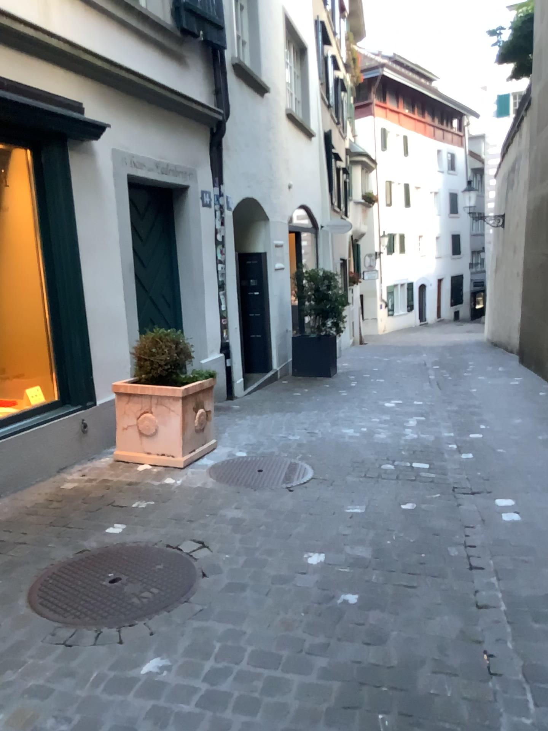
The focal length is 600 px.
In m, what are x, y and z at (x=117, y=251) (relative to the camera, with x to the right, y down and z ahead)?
(-1.22, -0.83, 4.74)

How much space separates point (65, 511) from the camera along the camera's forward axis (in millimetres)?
3348

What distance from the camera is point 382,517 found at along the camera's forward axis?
322 cm

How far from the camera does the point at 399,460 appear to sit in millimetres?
4316

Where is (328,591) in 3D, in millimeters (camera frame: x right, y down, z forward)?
(224, 942, 2436)

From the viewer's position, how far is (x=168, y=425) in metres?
4.12

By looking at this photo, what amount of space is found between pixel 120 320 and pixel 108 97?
1670mm

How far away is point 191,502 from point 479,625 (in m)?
1.80

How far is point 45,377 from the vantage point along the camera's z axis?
4.65m

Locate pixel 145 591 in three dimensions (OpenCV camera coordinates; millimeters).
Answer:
(-524, 961, 2486)

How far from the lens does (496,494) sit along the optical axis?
11.7 ft

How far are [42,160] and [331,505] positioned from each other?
9.45 feet

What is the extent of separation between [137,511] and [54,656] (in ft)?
4.40

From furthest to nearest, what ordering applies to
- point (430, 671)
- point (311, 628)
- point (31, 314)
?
point (31, 314), point (311, 628), point (430, 671)

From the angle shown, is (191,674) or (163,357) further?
(163,357)

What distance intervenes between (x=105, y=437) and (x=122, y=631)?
7.97ft

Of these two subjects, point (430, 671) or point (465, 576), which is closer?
point (430, 671)

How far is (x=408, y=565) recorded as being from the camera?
8.71 ft

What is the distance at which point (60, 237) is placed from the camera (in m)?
4.11

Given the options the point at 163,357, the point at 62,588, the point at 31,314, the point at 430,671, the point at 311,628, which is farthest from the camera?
the point at 31,314

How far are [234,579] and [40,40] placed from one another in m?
3.44

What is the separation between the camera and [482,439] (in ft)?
15.9

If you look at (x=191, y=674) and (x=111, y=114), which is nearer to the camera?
(x=191, y=674)
